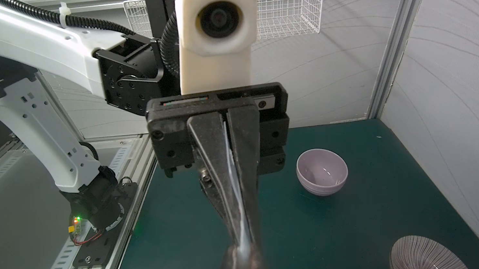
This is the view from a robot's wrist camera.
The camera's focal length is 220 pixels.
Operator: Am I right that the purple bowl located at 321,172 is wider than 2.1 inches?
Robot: yes
